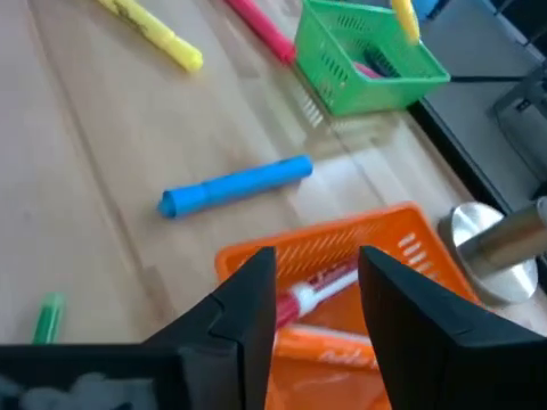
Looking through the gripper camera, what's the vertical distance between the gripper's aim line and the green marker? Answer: 5.3cm down
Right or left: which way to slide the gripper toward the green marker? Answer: Left
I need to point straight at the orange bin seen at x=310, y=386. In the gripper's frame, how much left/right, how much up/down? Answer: 0.1cm right and 11.7cm down
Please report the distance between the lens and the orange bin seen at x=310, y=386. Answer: Roughly 21.1cm
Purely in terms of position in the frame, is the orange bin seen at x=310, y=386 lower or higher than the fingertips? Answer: Lower
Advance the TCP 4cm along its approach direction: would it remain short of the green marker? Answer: Yep
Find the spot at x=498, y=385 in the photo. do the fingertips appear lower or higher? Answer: Higher
